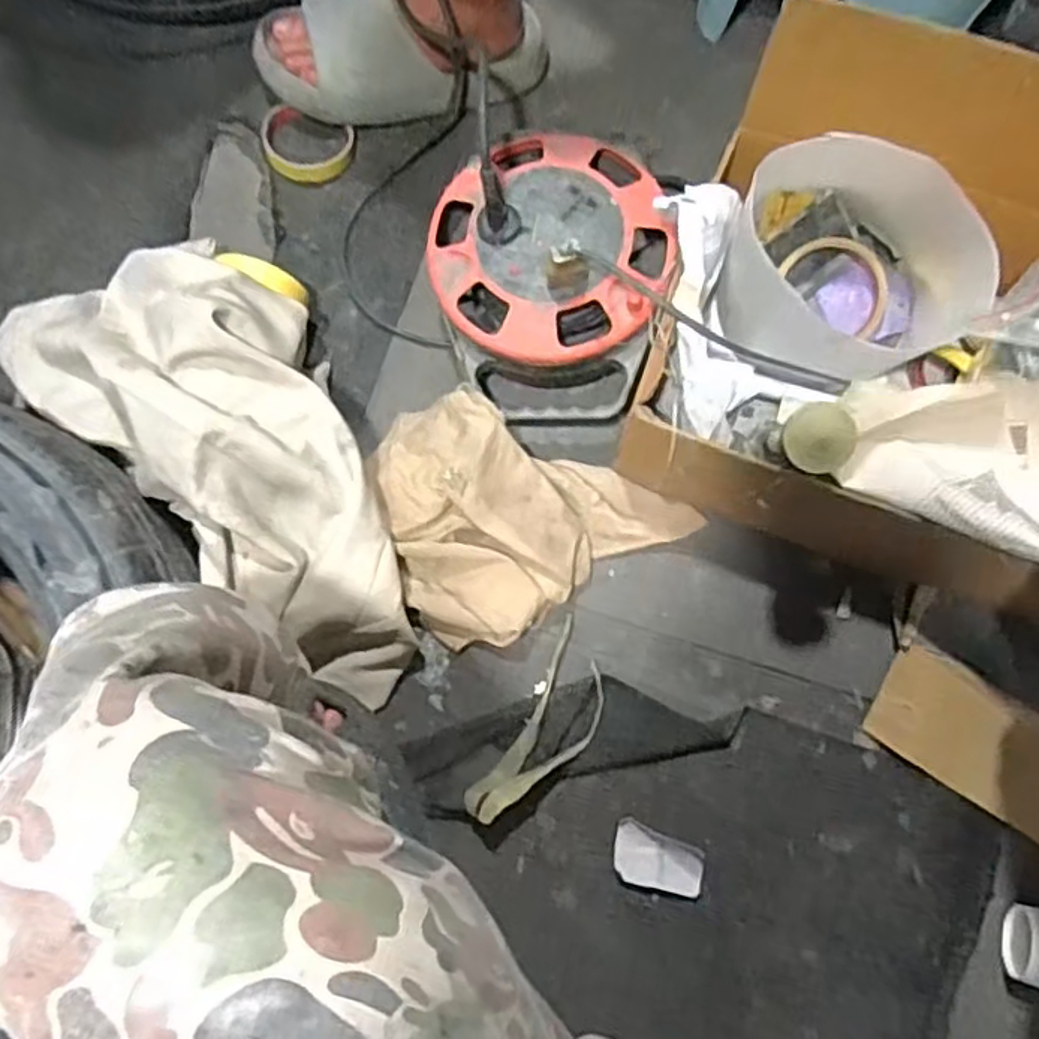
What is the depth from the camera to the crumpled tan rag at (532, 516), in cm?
71.3
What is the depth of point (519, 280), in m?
0.668
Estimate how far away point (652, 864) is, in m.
0.681
